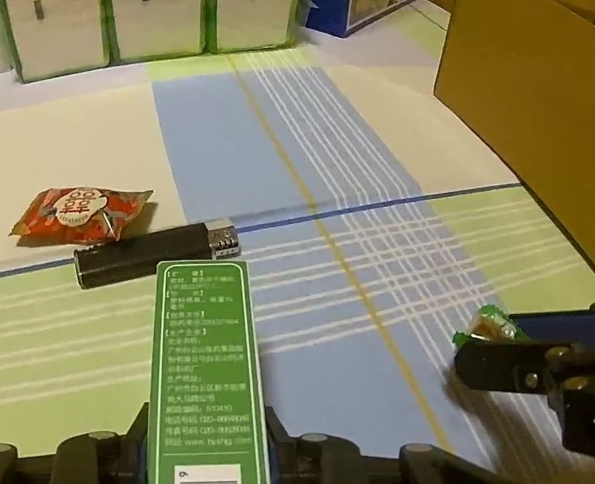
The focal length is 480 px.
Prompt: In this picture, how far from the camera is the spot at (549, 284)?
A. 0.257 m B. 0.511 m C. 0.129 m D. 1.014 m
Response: A. 0.257 m

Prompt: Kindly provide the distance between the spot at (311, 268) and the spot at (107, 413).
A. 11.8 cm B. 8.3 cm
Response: A. 11.8 cm

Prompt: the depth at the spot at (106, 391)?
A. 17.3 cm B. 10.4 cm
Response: A. 17.3 cm

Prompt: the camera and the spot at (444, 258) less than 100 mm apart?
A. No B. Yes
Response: A. No

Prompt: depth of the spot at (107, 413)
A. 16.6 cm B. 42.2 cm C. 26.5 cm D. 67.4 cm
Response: A. 16.6 cm

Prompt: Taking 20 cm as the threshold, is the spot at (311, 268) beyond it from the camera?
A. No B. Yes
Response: B. Yes

